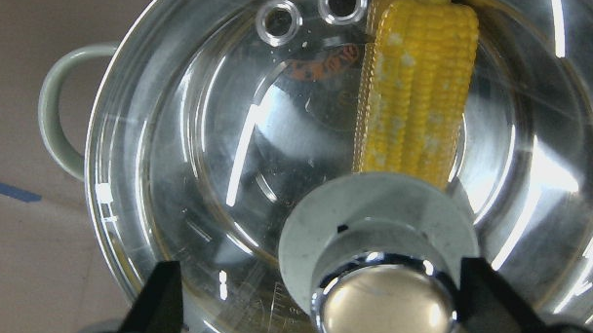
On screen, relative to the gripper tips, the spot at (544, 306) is lower.
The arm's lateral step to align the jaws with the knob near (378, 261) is 2 cm to the right.
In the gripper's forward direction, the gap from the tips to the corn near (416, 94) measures 6 cm.
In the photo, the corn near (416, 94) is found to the right of the gripper.
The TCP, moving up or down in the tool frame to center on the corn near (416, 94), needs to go 6 cm up.
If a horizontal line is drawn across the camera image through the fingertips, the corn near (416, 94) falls above it.
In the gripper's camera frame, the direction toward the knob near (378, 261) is up.
